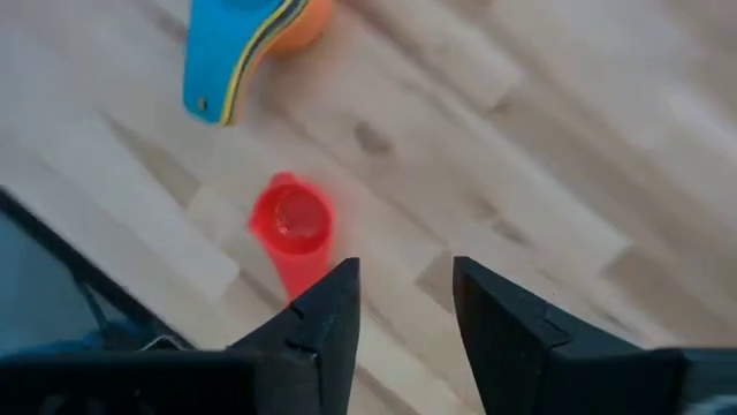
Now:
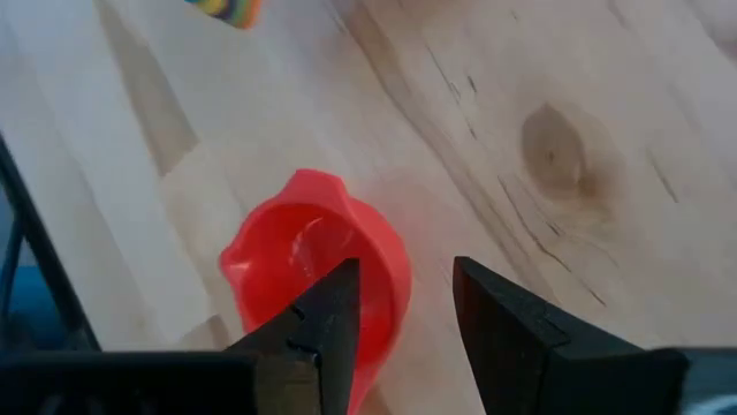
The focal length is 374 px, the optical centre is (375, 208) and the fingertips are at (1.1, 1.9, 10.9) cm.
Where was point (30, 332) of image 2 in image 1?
[124, 331]
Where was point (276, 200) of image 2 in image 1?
[268, 188]
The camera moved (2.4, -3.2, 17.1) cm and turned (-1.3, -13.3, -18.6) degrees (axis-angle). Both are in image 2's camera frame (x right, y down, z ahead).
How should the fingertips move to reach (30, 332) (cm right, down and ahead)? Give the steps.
Match in image 1: (124, 331)
Lens distortion: small
With the camera's turn undone = (124, 331) rotated by (1.3, 13.3, 18.6) degrees = (214, 245)
Parallax in x = 214 - 30 = 184 px
Pixels from centre = 214 - 375 = -161 px
Depth = (focal length * move right - pixels from centre * move ahead) / parallax = (374 * 2.4 - (-161) * 17.1) / 184 = (897.6 - (-2753.1)) / 184 = 3650.7 / 184 = 19.8 cm
Right of the camera: about -18.5 cm
Down from the camera: about 6.6 cm
From the fingertips = (right, down, depth) - fingertips = (-18.5, 6.6, 19.8) - (1.1, 1.9, 10.9) = (-19.6, 4.7, 8.9) cm
Would closing now pinch that exact spot? no
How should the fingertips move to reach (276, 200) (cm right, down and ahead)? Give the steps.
Match in image 1: (268, 188)
Lens distortion: small
With the camera's turn undone = (268, 188) rotated by (1.3, 13.3, 18.6) degrees = (369, 162)
Parallax in x = 369 - 276 = 93 px
Pixels from centre = 369 - 375 = -6 px
Depth = (focal length * move right - pixels from centre * move ahead) / parallax = (374 * 2.4 - (-6) * 17.1) / 93 = (897.6 - (-102.6)) / 93 = 1000.2 / 93 = 10.8 cm
Right of the camera = (x - centre x) * depth / focal length = (276 - 375) * 10.8 / 374 = -2.9 cm
Down from the camera = (y - centre y) * depth / focal length = (200 - 208) * 10.8 / 374 = -0.2 cm
From the fingertips = (right, down, depth) - fingertips = (-2.9, -0.2, 10.8) - (1.1, 1.9, 10.9) = (-4.0, -2.1, -0.1) cm
Would closing now pinch that exact spot? no
